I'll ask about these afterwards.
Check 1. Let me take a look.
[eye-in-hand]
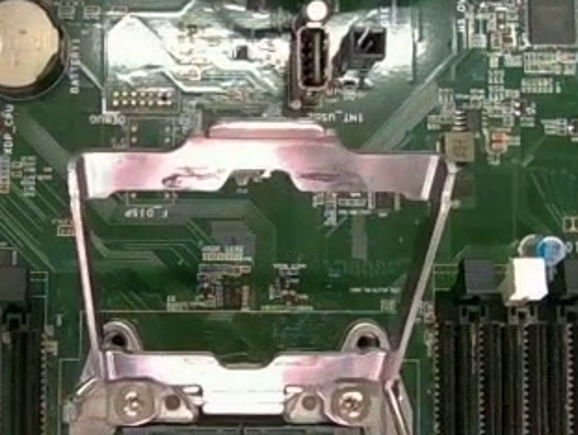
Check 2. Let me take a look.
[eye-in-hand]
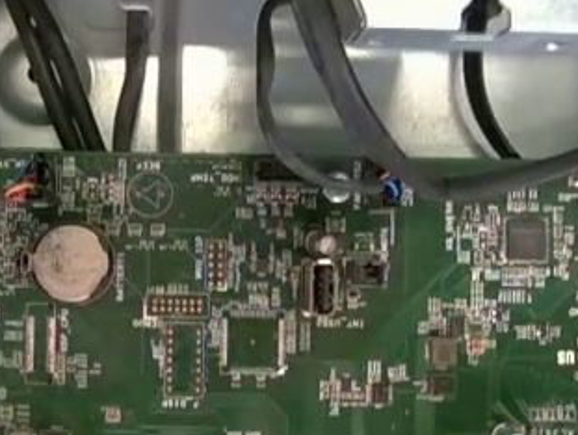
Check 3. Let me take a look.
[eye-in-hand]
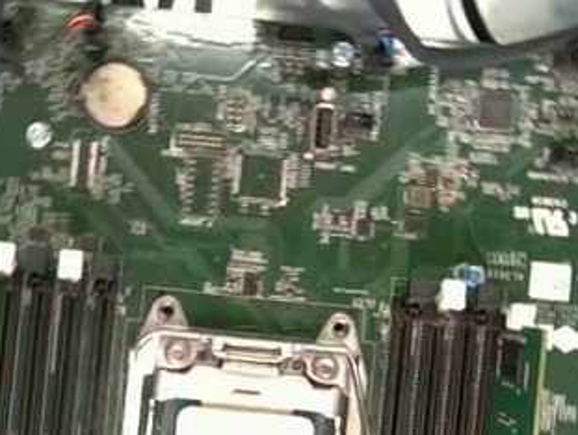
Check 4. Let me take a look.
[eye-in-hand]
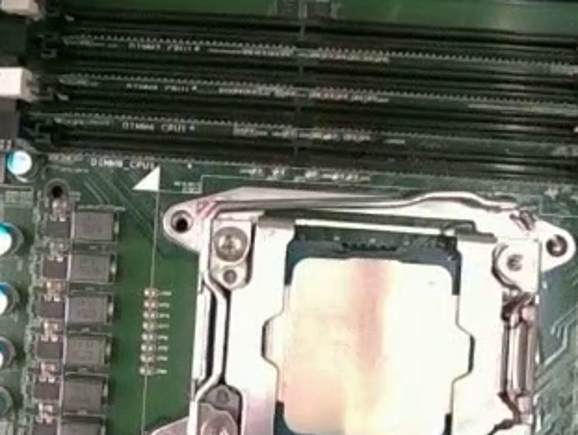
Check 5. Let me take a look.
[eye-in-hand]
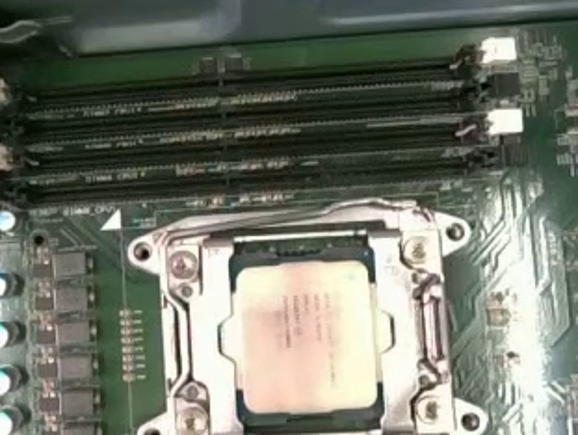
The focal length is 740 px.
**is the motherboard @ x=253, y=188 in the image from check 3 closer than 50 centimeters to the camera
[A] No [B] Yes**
B

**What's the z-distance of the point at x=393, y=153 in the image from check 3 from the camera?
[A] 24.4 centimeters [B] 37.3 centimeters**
A

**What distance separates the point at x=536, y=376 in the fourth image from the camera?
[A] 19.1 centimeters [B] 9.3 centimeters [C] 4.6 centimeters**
A

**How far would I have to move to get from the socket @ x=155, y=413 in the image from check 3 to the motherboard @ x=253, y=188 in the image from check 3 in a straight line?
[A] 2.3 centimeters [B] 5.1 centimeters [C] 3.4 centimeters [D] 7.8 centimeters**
D

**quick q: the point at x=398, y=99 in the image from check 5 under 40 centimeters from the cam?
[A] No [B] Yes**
B

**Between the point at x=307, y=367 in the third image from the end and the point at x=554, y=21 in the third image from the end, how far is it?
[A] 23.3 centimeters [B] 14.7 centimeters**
B

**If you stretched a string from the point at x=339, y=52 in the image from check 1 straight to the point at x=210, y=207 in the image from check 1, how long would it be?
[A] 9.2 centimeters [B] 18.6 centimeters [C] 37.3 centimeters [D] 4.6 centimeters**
D

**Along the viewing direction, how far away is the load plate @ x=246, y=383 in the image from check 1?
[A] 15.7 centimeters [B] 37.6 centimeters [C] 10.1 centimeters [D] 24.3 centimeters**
A

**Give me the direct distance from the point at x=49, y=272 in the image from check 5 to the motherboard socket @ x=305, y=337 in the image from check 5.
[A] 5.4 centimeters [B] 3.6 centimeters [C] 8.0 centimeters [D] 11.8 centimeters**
C

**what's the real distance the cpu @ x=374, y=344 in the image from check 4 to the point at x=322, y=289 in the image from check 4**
1.8 centimeters.

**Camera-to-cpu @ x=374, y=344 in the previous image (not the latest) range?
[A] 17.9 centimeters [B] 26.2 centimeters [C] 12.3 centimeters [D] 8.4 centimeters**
A

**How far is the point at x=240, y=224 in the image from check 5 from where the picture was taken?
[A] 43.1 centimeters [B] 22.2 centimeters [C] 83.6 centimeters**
B

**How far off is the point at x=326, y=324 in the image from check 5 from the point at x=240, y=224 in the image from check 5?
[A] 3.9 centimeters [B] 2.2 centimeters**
A

